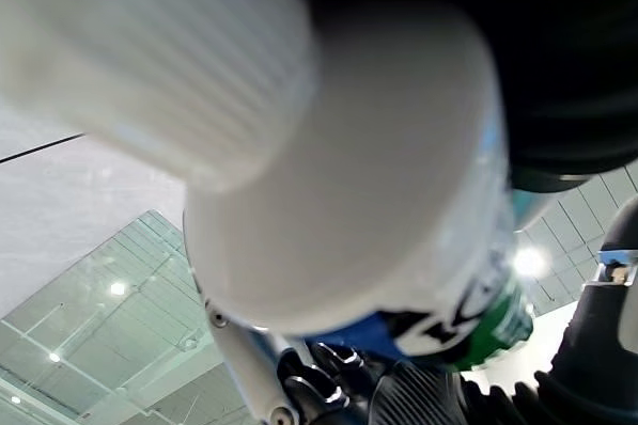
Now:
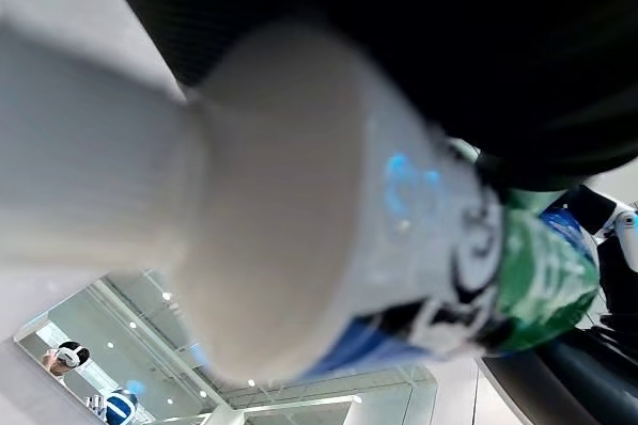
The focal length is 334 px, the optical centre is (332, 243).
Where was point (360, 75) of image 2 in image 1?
moved
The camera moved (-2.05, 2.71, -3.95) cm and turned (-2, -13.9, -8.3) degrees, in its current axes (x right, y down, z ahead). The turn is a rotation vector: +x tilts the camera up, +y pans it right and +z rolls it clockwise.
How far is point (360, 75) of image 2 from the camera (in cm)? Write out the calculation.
Match in image 1: it moved, so can't triangulate
Depth by eye ≈ 6.7 cm
